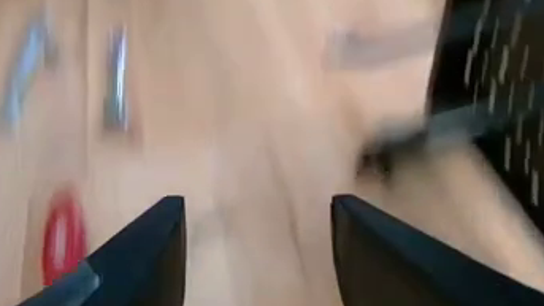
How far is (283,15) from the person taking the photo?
1.520ft

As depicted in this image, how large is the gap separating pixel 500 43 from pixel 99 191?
0.878ft

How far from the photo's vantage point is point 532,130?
291 mm

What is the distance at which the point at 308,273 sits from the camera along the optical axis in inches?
12.35

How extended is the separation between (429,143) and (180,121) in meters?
0.180

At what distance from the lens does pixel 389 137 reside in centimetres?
37.1

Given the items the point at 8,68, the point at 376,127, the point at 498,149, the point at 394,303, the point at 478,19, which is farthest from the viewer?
the point at 8,68

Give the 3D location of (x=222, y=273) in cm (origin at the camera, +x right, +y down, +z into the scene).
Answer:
(-3.1, 7.3, 31.5)

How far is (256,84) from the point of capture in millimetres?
411

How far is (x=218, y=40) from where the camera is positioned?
44.6cm

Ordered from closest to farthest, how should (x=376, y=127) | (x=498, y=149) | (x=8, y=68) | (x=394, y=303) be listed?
(x=394, y=303), (x=498, y=149), (x=376, y=127), (x=8, y=68)

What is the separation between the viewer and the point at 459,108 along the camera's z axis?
1.115ft

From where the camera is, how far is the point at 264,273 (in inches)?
12.36

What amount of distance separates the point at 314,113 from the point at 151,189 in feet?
0.438

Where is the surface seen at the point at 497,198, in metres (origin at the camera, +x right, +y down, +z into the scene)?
(0.139, 0.028, 0.340)

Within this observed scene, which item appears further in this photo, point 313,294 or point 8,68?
point 8,68

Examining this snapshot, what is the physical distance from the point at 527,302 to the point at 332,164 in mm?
295

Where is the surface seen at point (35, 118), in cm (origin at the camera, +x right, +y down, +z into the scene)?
(-19.3, -2.8, 39.8)

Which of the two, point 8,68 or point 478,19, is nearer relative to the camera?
point 478,19

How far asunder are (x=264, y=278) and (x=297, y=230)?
1.50 inches

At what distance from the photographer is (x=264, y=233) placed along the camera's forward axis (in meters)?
0.330

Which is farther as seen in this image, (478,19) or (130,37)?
(130,37)

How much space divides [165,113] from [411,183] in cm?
18.7
